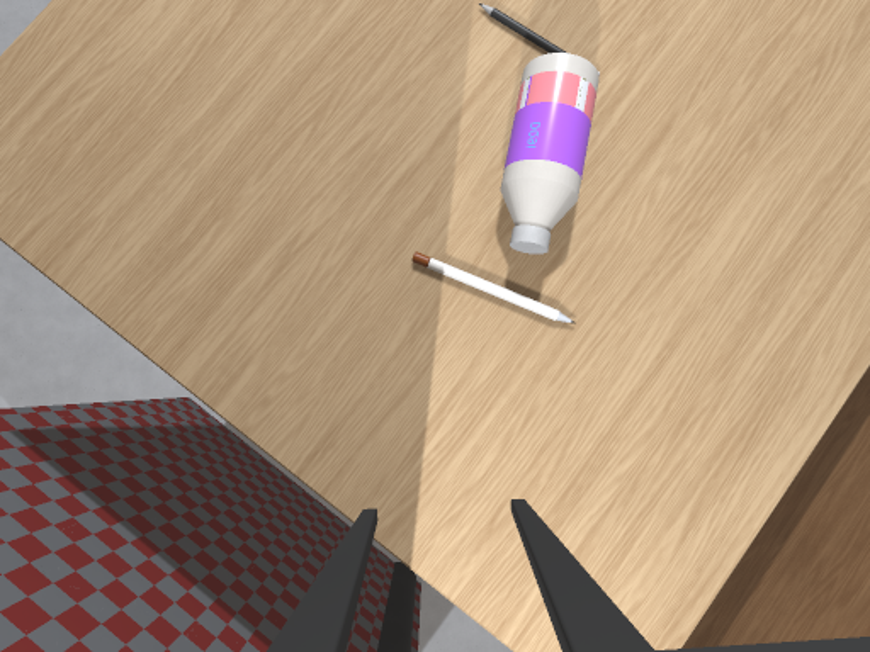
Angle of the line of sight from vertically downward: 6 degrees
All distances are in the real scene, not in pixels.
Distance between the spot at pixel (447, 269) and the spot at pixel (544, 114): 13.7 centimeters
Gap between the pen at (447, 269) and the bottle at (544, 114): 3.2 centimeters
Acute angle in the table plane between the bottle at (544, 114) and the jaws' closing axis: 75 degrees
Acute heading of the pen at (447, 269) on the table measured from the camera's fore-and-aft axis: 71 degrees
